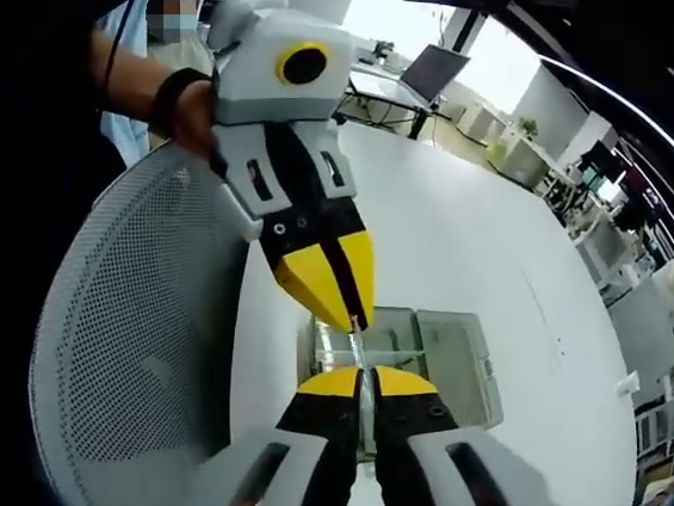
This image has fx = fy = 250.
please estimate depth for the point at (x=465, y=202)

0.581 m

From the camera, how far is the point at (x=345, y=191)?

0.140 m

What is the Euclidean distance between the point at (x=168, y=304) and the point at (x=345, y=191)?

0.187 m

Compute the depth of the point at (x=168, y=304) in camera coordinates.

0.190 m

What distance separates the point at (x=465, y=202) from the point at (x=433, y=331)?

0.431 m

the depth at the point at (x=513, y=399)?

0.265 m

